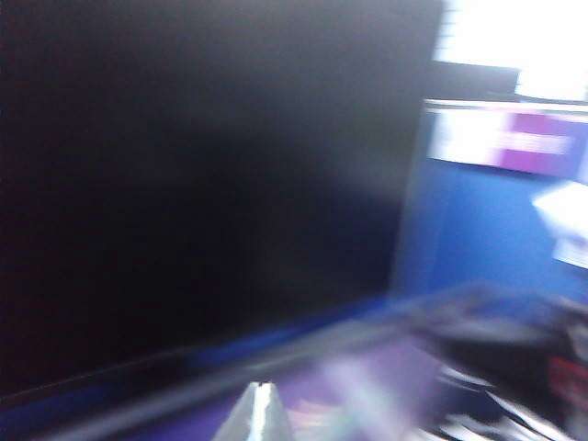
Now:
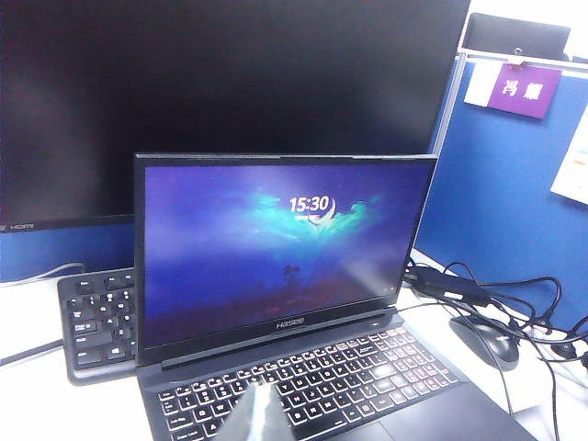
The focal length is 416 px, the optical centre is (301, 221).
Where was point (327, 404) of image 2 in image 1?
out of view
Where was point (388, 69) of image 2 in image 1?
[342, 133]
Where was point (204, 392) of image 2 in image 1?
out of view
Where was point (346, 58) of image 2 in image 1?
[282, 124]
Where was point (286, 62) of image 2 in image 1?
[189, 138]
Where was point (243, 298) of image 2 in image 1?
out of view
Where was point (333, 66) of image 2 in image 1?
[265, 137]
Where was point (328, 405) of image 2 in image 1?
out of view
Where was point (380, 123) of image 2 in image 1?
[341, 204]
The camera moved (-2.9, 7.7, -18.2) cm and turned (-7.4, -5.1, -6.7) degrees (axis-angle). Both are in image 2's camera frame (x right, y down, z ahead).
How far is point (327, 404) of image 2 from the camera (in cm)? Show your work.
In image 1: out of view, so can't triangulate
Estimated depth ≈ 43.8 cm
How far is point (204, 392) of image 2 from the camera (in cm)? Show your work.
In image 1: out of view, so can't triangulate
Estimated depth ≈ 42.8 cm
